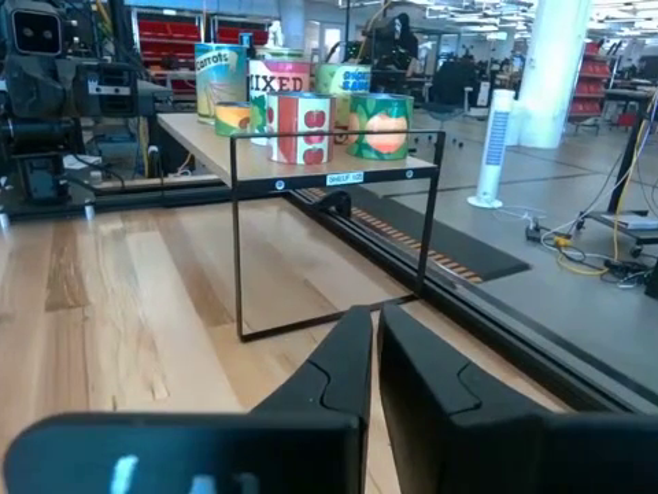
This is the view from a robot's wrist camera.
Input: Give the pixel coordinates of a shelf.
Output: column 299, row 176
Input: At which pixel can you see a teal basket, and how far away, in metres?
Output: Teal basket not visible
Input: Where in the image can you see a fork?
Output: Can't see any fork
